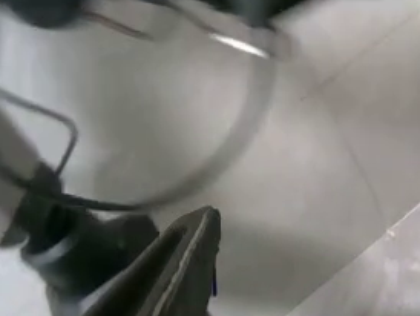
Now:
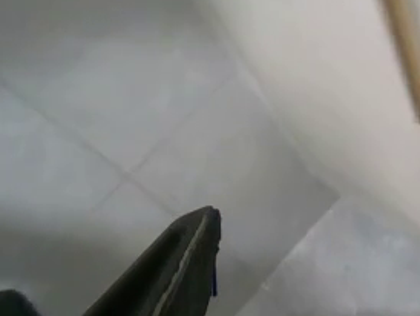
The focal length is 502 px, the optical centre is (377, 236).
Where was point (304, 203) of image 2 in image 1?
out of view
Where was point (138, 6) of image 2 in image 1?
out of view
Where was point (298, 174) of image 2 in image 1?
out of view
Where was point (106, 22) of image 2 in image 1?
out of view
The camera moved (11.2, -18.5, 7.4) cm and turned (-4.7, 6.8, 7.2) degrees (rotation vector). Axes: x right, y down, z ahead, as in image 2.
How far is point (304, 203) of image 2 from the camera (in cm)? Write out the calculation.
In image 1: out of view, so can't triangulate
Depth ≈ 89.9 cm
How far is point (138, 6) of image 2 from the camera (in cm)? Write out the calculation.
In image 1: out of view, so can't triangulate
Depth ≈ 50.6 cm
